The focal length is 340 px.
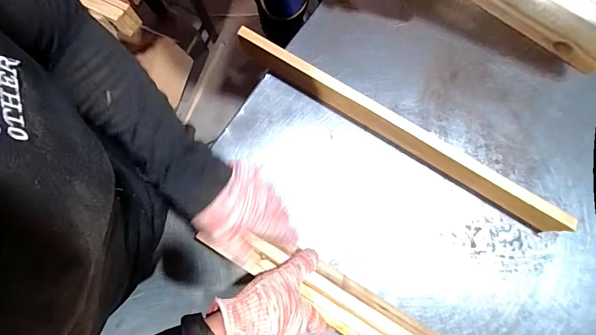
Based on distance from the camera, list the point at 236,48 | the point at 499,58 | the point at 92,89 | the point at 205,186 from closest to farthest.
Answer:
the point at 92,89 → the point at 205,186 → the point at 499,58 → the point at 236,48

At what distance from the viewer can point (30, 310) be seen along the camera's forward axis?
16.4 centimetres

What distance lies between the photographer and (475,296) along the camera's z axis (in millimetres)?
457

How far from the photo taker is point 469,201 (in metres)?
0.478

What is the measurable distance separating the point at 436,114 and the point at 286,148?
0.229 meters

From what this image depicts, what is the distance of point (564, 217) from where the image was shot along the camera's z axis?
41.5 cm

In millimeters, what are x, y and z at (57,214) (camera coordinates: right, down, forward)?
(-121, 24, 171)

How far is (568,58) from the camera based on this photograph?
0.495m

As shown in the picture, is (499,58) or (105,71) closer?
(105,71)

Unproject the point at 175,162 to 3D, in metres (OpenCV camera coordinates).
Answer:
(-0.119, -0.004, 0.331)

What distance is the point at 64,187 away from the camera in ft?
0.575

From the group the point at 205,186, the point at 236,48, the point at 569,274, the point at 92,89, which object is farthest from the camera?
the point at 236,48

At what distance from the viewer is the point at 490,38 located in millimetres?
522

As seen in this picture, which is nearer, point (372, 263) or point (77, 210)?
point (77, 210)

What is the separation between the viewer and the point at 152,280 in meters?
0.472

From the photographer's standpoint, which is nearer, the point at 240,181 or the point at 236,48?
the point at 240,181

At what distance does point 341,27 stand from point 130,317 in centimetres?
52.6

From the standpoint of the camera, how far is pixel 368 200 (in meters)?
0.496

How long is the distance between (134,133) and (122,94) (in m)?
0.036

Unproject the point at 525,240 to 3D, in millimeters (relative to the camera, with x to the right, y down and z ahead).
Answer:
(313, 101, 468)

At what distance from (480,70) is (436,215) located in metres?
0.233

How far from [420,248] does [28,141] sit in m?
0.451

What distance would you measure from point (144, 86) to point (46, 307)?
214mm
